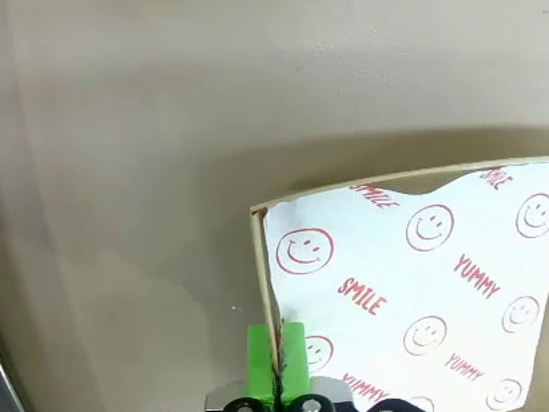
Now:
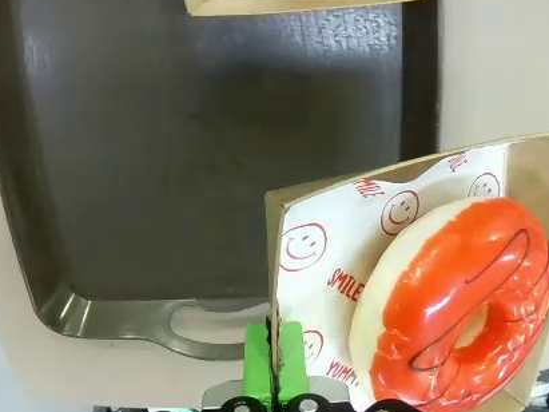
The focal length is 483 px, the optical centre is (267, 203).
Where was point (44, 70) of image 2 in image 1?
out of view
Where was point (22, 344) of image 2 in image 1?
out of view
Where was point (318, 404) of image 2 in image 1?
on the gripper
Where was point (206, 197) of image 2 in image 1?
out of view
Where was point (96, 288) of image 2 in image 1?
out of view
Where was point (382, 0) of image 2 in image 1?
out of view
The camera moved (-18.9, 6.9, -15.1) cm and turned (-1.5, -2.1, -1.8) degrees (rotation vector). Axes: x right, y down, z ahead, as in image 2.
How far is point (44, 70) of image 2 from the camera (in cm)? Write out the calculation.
Match in image 1: out of view, so can't triangulate
Depth ≈ 28.7 cm
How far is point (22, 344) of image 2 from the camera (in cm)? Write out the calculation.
Match in image 1: out of view, so can't triangulate
Depth ≈ 37.6 cm
